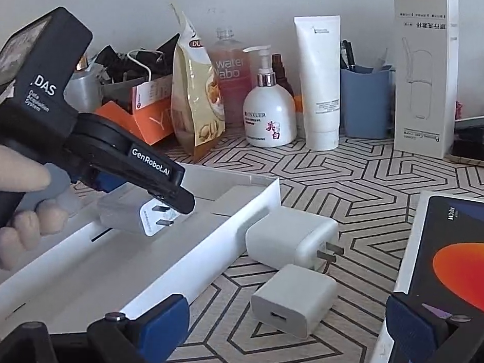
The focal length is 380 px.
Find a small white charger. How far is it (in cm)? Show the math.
Pixel: (287, 235)
Endpoints: (245, 237), (337, 237)
Size in pixels = 337 - 245 = 92 px
Actual size ≈ 7.3 cm
Depth = focal length * actual size / size in pixels = 380 * 7.3 / 92 = 30.2 cm
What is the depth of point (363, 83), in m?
0.522
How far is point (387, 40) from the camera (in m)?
0.545
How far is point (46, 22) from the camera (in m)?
0.178
